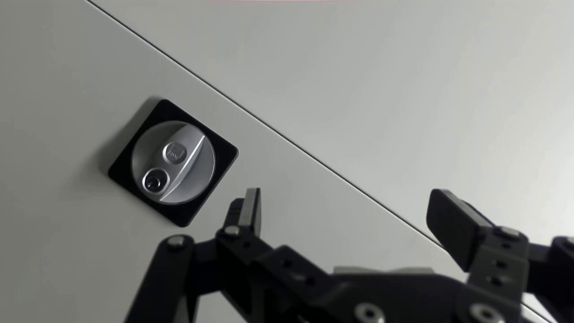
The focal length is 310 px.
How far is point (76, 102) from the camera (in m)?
0.292
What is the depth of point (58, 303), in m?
0.272
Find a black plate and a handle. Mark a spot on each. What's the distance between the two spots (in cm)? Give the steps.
Black plate: at (222, 150), depth ≈ 29.0 cm
Handle: at (175, 162), depth ≈ 27.5 cm
Difference across the image ≈ 4.1 cm
Depth difference = 29.0 − 27.5 = 1.5 cm
Distance = √(difference across the image² + depth difference²) = √(4.1² + 1.5²) = 4.4 cm
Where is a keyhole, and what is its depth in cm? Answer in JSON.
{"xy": [155, 182], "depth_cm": 27.1}
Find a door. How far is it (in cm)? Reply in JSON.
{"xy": [58, 251], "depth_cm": 27.5}
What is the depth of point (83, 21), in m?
0.306
